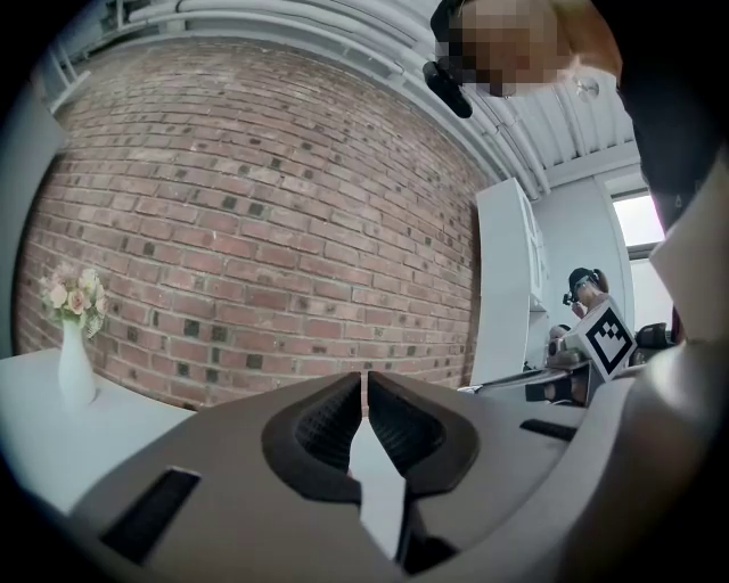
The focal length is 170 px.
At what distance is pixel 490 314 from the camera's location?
77.1 centimetres

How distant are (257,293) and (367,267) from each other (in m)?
0.35

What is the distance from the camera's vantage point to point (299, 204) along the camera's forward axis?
19.31 inches

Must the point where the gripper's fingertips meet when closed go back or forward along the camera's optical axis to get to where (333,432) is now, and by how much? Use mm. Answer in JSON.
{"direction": "back", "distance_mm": 38}

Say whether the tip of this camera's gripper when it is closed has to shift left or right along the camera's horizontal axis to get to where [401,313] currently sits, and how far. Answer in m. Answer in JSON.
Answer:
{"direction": "right", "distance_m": 0.137}

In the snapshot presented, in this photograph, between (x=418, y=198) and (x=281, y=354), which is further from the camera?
(x=418, y=198)

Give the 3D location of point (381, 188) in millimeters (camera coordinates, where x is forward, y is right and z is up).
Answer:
(646, 70, 412)

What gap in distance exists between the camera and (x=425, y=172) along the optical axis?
802mm

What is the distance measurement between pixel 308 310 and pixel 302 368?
0.575 feet

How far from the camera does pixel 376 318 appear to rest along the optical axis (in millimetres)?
598

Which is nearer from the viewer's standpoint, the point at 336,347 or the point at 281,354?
the point at 281,354

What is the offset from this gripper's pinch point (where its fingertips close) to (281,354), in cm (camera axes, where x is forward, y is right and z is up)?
(33.5, -24.1, -13.4)

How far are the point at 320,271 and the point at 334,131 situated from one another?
0.60 meters

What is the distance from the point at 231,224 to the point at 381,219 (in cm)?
50.3

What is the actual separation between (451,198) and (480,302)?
2.157 feet

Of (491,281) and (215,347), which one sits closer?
(215,347)

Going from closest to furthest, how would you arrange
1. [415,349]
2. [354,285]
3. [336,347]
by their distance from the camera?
[336,347] < [354,285] < [415,349]

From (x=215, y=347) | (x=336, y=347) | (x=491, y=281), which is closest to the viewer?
(x=215, y=347)

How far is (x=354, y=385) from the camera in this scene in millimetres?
94

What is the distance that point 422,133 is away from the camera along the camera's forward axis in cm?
85.0

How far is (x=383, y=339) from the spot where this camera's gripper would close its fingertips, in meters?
0.52

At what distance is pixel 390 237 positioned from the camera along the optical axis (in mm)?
648

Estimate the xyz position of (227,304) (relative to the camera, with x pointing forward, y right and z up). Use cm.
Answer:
(38.7, -36.3, -4.2)

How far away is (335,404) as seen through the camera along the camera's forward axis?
2.96 inches

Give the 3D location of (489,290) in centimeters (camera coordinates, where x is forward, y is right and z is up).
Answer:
(80.0, 66.5, -1.2)

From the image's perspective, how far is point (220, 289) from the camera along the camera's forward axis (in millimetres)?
381

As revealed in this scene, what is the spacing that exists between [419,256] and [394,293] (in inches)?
8.40
